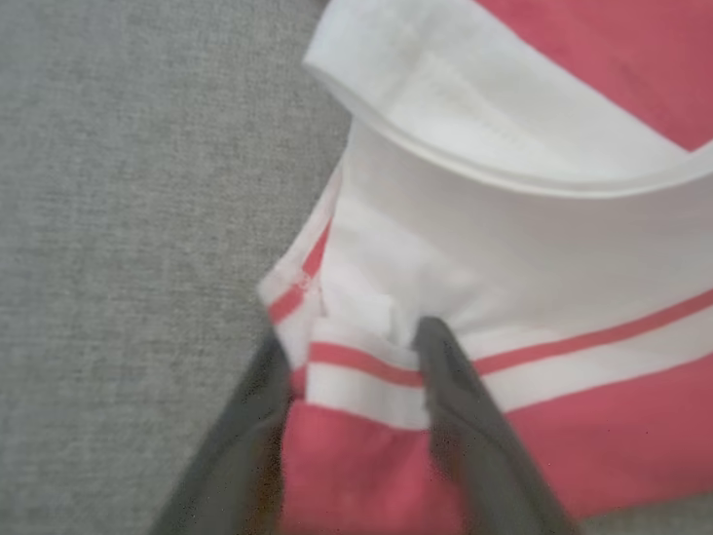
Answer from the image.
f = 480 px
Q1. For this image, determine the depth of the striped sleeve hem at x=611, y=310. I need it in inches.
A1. 4.5 in, roughly.

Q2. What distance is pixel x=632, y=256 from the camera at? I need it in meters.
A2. Depth: 0.113 m.

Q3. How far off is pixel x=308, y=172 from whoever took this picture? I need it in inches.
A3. Roughly 4.7 in.

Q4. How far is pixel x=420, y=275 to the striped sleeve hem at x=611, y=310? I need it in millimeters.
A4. About 48 mm apart.

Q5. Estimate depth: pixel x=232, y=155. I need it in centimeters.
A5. The depth is 11.7 cm.

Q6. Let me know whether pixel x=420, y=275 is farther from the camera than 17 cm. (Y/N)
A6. N.

